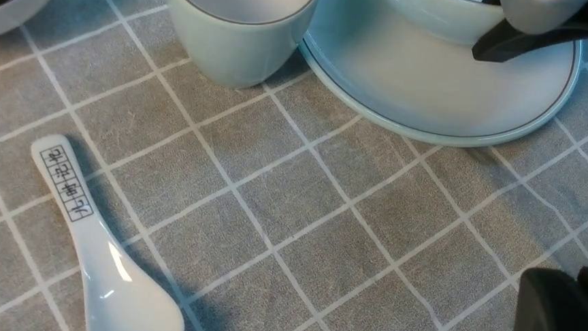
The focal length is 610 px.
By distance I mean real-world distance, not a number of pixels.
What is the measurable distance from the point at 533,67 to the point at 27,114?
288 millimetres

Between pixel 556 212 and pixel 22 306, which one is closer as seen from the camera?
pixel 22 306

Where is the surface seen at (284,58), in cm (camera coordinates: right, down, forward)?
(-0.5, -5.4, 31.2)

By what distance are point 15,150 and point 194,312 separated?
12.1 centimetres

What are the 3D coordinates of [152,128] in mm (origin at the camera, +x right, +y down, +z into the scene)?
(-74, -20, 329)

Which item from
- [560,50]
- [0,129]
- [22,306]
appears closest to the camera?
[22,306]

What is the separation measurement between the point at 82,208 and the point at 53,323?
52mm

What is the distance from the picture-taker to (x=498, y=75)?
1.195 feet

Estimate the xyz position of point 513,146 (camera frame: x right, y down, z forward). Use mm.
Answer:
(129, -11, 354)

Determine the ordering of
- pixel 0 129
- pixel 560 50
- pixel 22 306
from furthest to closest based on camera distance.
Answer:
pixel 560 50, pixel 0 129, pixel 22 306

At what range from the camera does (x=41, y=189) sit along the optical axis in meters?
0.31

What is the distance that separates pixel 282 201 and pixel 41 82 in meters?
0.14

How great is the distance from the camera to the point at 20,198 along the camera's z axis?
30.4 centimetres

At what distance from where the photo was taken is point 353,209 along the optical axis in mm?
323

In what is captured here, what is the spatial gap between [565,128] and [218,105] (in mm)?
208

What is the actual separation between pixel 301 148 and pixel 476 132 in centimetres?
9.8

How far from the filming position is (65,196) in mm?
297

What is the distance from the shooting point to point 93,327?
0.27m

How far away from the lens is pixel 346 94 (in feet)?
1.08

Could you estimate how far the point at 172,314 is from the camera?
0.27m

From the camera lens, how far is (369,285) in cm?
30.7

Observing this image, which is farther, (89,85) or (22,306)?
(89,85)

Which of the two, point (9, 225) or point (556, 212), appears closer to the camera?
point (9, 225)
